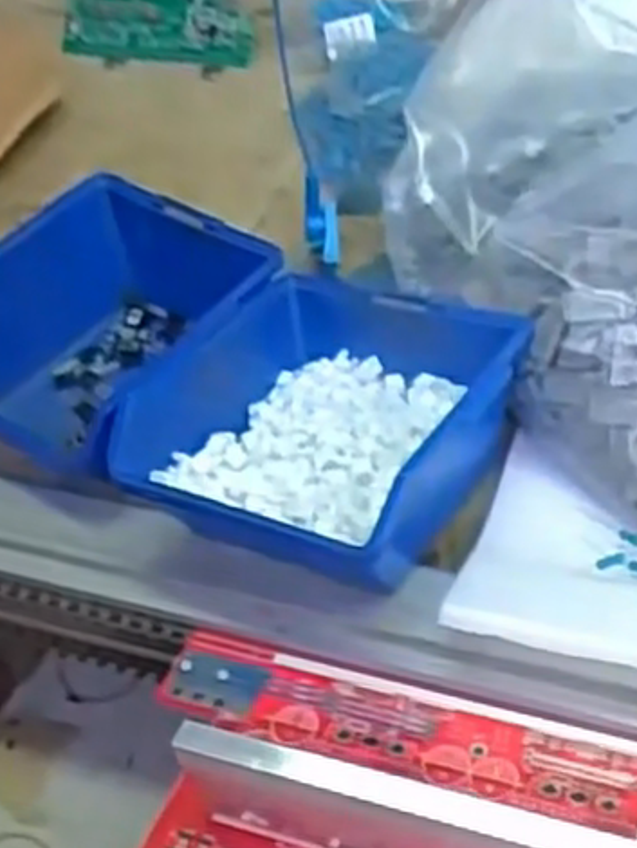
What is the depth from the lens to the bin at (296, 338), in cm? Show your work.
Edge pixels: (137, 385), (481, 479)
Real size across the view ≈ 13.6 cm
Size in the image = √((481 − 137)² + (479 − 385)²) = 357 px
Focal length ≈ 1210 px
Depth = focal length × real size / size in the image = 1210 × 13.6 / 357 = 46.1 cm
